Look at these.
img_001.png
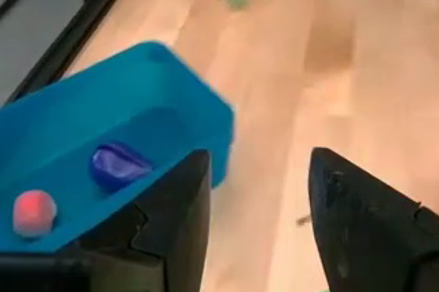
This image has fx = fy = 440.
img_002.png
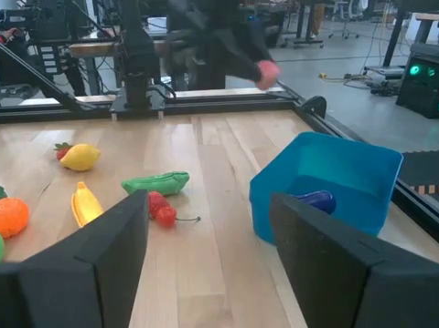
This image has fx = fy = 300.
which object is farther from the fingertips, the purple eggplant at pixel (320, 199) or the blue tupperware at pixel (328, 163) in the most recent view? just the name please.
the blue tupperware

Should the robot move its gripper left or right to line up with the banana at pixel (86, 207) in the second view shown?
left

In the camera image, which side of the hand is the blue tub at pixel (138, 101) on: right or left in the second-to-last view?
left

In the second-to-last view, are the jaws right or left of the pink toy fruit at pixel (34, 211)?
right

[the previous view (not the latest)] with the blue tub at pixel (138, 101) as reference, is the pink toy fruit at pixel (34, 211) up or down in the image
down

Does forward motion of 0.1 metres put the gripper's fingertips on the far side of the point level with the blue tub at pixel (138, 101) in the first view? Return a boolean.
false

